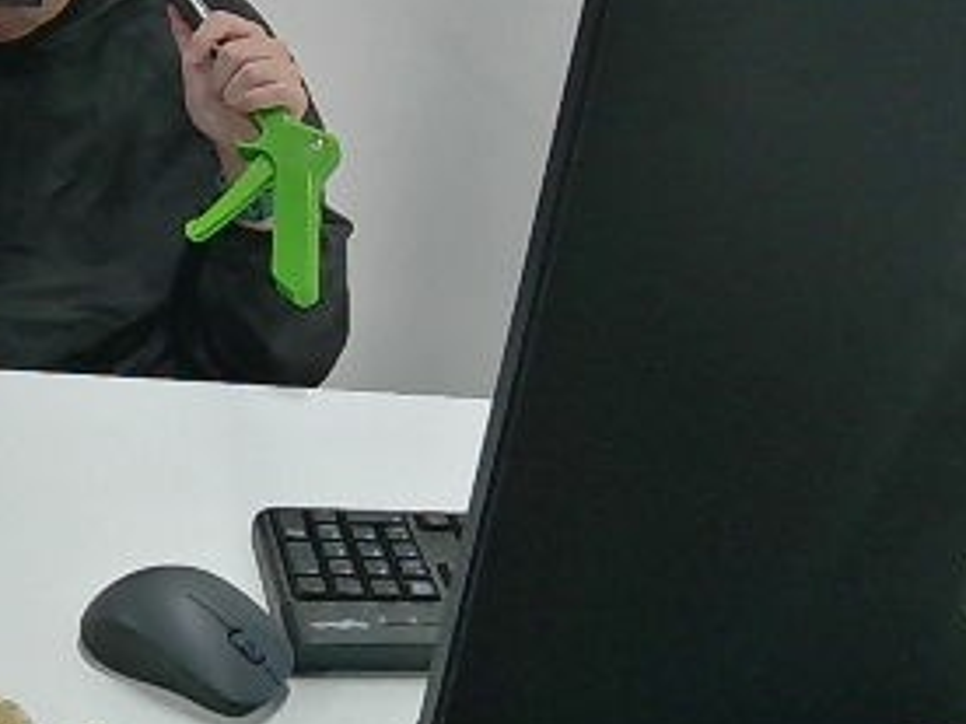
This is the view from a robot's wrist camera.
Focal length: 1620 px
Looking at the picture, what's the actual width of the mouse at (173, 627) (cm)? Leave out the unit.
6
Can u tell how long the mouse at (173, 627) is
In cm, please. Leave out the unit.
10
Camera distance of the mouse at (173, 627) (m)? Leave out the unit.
0.76
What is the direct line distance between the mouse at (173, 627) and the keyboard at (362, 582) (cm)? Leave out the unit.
12
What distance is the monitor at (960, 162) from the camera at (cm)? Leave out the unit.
43
